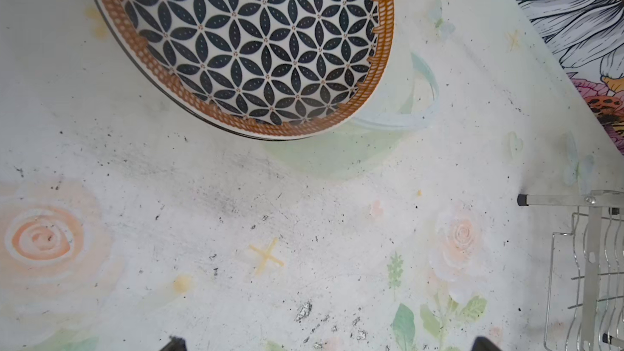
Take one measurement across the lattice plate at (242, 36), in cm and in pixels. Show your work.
Actual size: about 18.3 cm
Edge pixels: (120, 43), (392, 43)
Apparent size = 392 - 120 = 272 px
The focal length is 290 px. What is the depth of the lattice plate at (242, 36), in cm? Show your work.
Distance = focal length * actual size / apparent size = 290 * 18.3 / 272 = 19.5 cm
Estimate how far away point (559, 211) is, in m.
0.464
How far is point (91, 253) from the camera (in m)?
0.184
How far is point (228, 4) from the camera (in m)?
0.204
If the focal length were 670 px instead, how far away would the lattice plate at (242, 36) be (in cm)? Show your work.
Distance = focal length * actual size / apparent size = 670 * 18.3 / 272 = 45.1 cm
